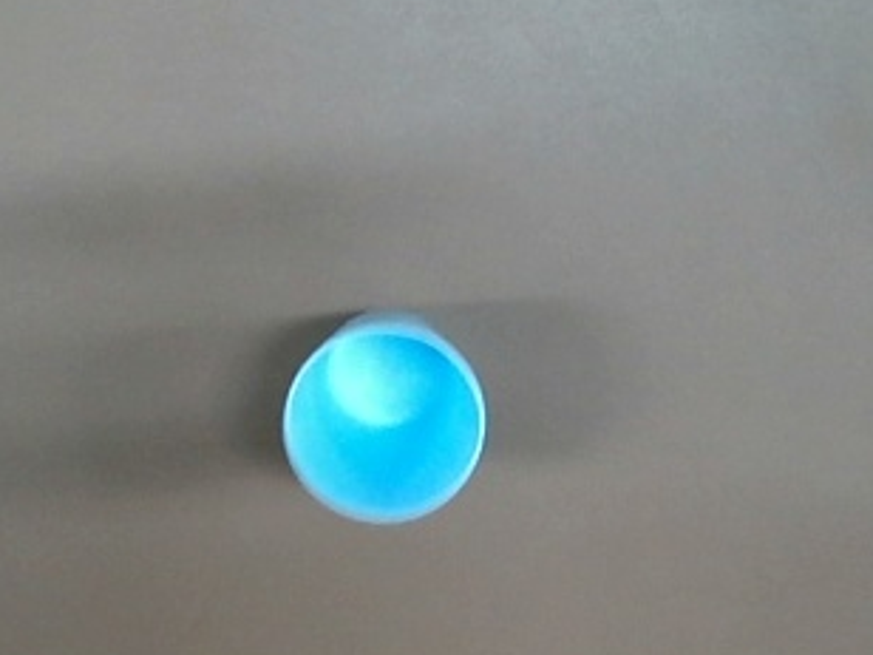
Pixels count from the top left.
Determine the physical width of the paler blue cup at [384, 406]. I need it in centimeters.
8.7 cm
